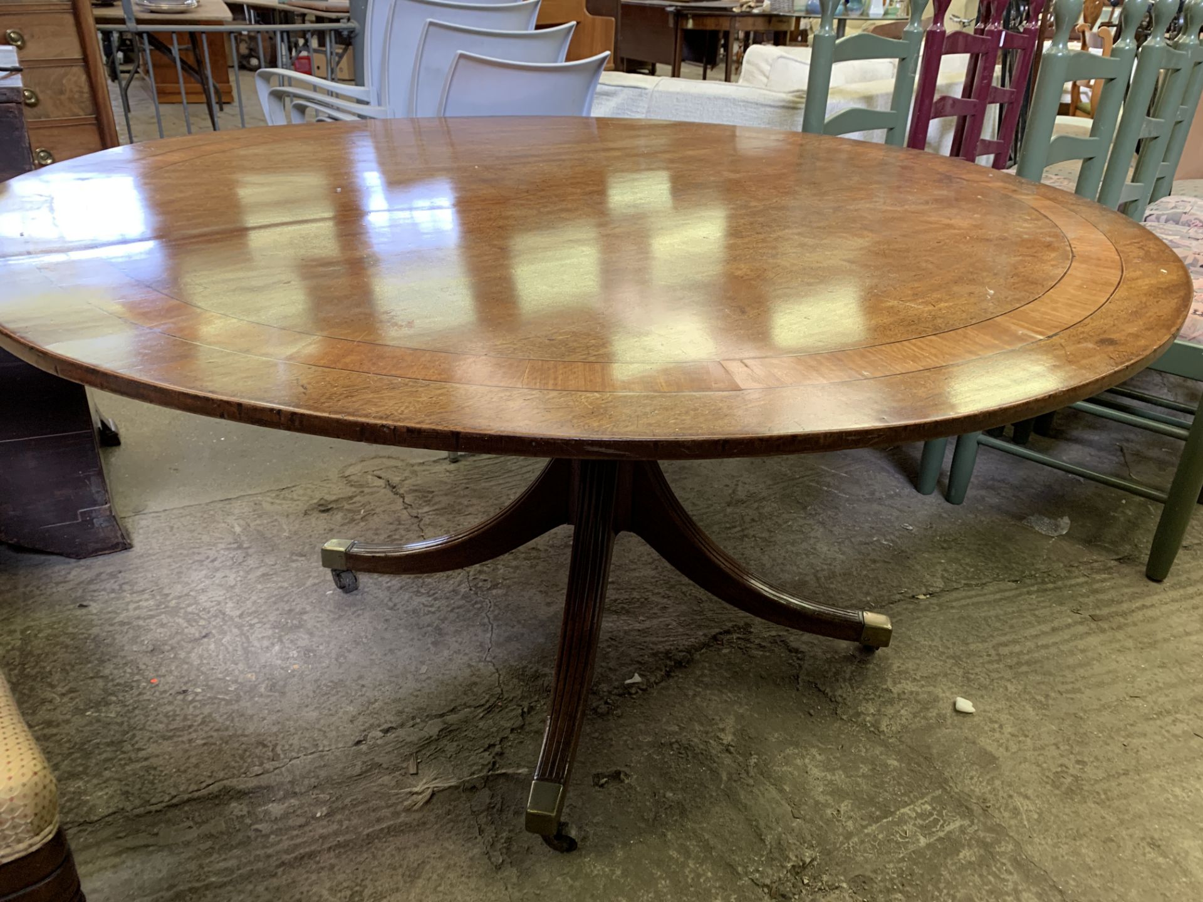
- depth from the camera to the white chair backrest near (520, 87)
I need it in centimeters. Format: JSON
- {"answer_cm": 367.9}
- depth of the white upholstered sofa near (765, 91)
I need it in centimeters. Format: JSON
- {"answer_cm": 374.9}
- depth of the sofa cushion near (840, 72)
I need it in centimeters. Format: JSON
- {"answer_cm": 450.9}
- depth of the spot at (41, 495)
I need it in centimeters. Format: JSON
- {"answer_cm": 287.5}
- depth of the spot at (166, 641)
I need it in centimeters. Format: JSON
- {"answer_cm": 269.3}
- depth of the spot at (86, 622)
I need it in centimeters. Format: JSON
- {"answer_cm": 273.5}
